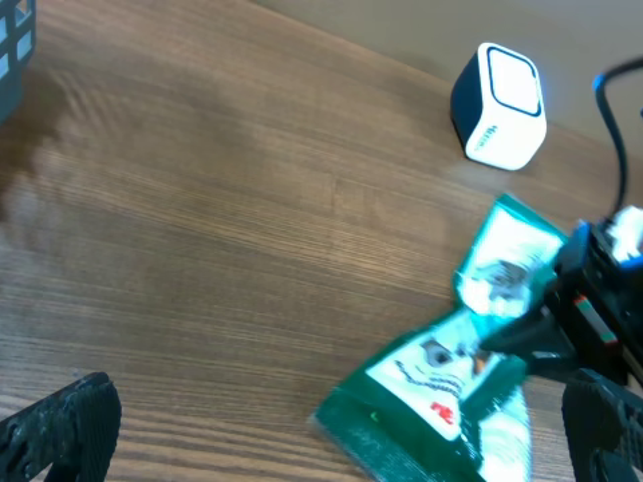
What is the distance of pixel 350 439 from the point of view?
23.7 cm

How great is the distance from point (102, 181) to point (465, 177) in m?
0.346

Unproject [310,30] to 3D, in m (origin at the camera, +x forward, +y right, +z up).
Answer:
(0.550, -0.014, 0.267)

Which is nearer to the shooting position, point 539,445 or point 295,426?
point 295,426

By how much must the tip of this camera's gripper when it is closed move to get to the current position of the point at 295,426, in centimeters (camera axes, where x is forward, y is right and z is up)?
(14.7, -1.8, -6.9)

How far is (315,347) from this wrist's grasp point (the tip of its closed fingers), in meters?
0.186

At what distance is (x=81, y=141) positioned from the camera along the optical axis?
0.315m

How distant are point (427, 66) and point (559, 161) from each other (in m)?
0.222

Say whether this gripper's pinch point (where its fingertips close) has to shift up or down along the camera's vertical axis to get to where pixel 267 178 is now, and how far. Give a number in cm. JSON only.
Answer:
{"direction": "up", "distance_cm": 8.5}

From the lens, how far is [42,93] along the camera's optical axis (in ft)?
1.083

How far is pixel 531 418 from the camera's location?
29.9 cm

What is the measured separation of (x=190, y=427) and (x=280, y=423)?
0.156 feet

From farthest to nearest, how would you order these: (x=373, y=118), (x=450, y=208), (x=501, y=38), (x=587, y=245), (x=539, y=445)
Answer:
(x=501, y=38), (x=373, y=118), (x=450, y=208), (x=539, y=445), (x=587, y=245)

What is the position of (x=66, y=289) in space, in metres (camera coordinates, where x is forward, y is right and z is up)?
(0.247, -0.141, -0.027)

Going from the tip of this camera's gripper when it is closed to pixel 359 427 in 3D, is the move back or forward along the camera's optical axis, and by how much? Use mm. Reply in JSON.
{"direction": "forward", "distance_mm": 143}

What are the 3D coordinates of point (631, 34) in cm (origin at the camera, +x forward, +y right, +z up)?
(54.2, 40.5, 27.0)

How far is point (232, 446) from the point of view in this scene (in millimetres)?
226

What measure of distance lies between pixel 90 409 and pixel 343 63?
0.510 m

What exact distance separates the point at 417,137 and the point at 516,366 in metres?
0.283

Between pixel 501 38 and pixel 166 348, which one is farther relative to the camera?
pixel 501 38

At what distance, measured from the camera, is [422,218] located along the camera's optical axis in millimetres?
395

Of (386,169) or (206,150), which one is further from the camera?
(386,169)

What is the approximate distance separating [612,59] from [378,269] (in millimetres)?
500

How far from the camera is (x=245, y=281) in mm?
290

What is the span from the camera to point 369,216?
372mm

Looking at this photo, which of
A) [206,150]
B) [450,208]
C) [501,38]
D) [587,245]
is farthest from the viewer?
[501,38]

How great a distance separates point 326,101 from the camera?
46.1 cm
